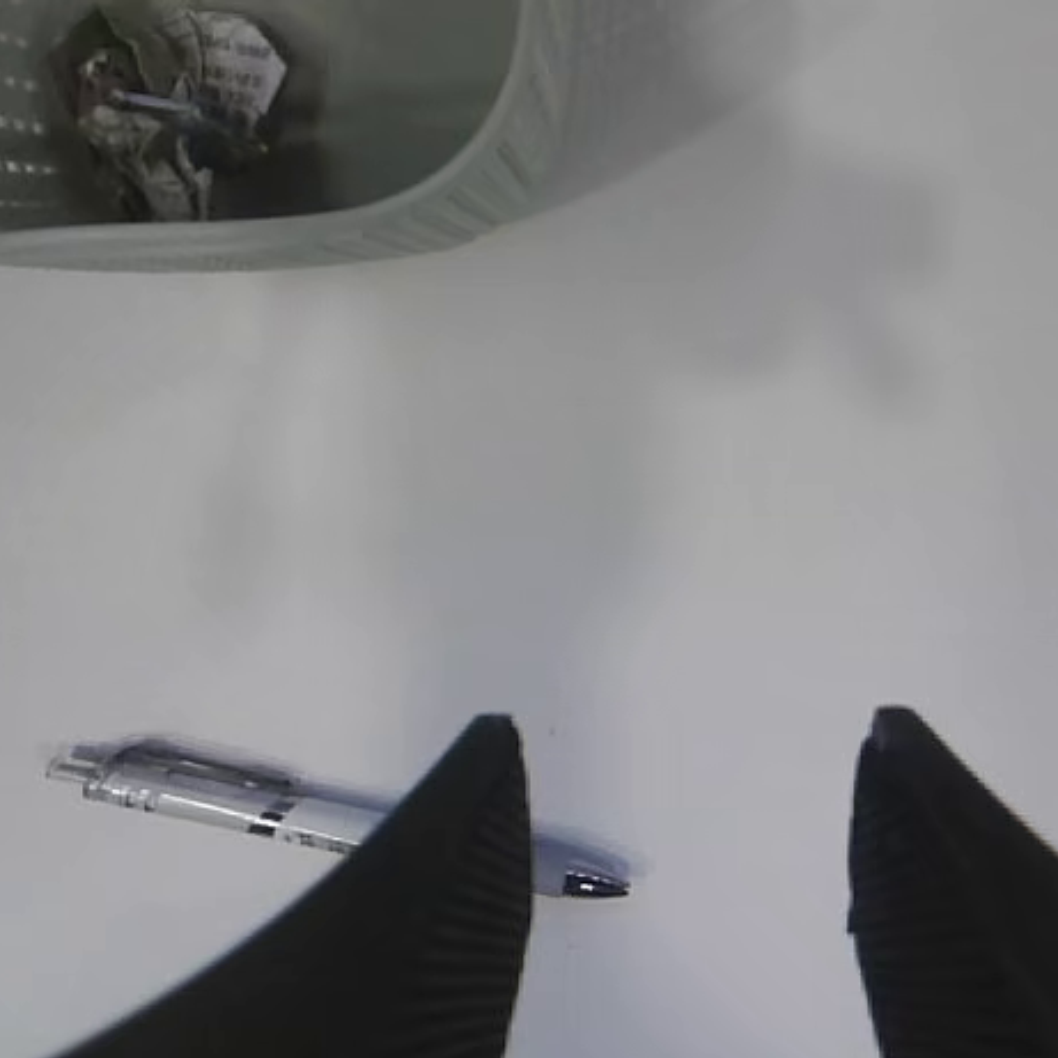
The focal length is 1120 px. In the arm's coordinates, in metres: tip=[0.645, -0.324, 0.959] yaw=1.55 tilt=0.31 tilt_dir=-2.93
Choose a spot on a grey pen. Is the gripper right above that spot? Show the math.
Grey pen: pixel (212, 786)
Going straight down, the gripper lands at: (722, 524)
Error right in the picture ≈ -0.129 m
Error up in the picture ≈ -0.066 m
Picture right, in the arm's axes = (cos(yaw), sin(yaw)) = (cos(1.55), sin(1.55)) = (0.021, 1.000)
Picture up, in the arm's axes = (-sin(yaw), cos(yaw)) = (-1.000, 0.021)
Move = error right × picture right + error up × picture up = -0.129 × (0.021, 1.000) + (-0.066) × (-1.000, 0.021) = (0.063, -0.130) m
New position = tip + move = (0.645, -0.324) + (0.063, -0.130) = (0.708, -0.454) m
Distance to move = √(0.063² + (-0.130)²) = 0.144 m
Lined up (within 0.02 m)? 0.144 ≥ 0.02, so no
